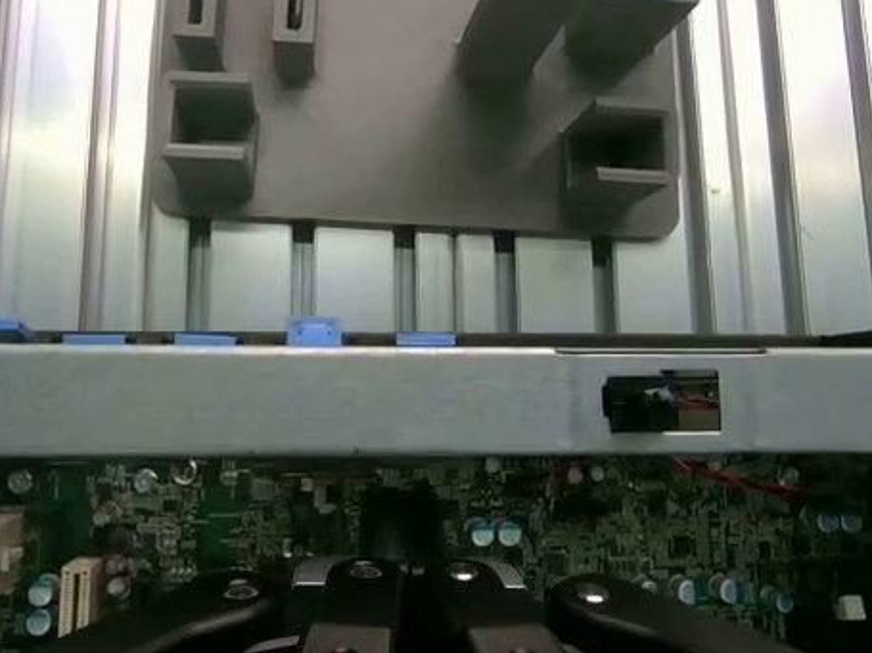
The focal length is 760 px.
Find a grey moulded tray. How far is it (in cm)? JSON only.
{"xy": [414, 92], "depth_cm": 30.4}
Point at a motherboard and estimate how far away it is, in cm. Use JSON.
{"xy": [746, 539], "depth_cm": 26.8}
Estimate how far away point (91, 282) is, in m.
0.284
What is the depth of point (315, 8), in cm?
28.3
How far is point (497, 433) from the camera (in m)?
0.119
